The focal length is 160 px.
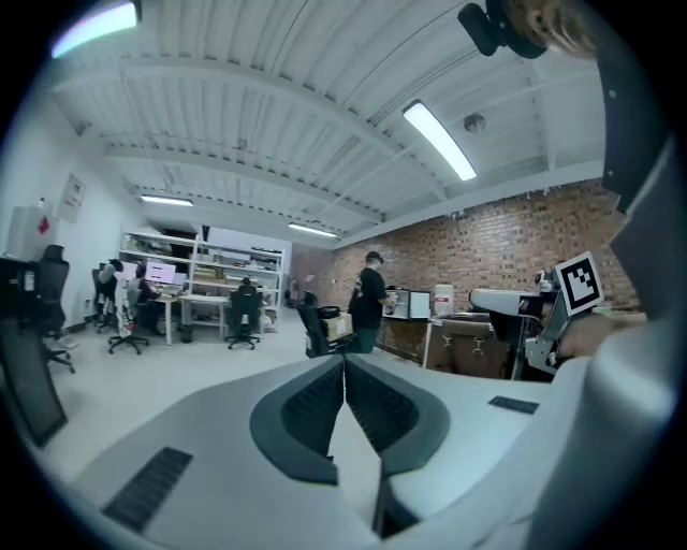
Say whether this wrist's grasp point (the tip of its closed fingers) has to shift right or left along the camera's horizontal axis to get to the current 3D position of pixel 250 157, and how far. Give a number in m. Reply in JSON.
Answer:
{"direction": "left", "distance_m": 2.495}

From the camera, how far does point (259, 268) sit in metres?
6.245

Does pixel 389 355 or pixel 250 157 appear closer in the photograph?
pixel 250 157

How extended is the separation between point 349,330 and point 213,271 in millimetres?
5654

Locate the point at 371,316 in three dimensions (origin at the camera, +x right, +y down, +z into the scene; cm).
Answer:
(46.1, 83.8, 322.0)

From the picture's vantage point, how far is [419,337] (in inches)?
166.61

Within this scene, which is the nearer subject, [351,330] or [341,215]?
[351,330]

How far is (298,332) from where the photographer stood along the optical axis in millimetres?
6507

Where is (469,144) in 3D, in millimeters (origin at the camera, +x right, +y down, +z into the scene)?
(2395, -2605, 2258)

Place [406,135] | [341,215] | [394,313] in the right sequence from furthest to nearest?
[341,215], [394,313], [406,135]

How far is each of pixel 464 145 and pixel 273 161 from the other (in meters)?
4.396

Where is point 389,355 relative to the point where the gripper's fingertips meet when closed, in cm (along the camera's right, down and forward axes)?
(127.7, 252.9, 474.9)

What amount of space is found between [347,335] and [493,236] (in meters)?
3.871

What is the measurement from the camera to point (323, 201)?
4.828 metres

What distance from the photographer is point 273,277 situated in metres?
6.685

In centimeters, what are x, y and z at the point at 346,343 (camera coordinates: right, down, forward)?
(-6.1, 137.4, 312.7)

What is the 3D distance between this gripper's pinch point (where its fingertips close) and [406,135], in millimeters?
3810

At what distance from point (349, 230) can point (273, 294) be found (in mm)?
4534

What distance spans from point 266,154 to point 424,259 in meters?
4.977

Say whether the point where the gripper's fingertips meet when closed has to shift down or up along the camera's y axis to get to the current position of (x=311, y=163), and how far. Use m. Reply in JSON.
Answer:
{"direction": "up", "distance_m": 2.838}

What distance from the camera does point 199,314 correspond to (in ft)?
17.228

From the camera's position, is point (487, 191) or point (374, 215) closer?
point (487, 191)

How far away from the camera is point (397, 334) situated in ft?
15.914

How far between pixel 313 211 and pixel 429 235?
4321mm

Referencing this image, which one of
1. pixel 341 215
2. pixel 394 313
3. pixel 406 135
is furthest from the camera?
pixel 341 215

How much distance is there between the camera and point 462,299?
3.391m

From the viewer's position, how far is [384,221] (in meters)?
5.851
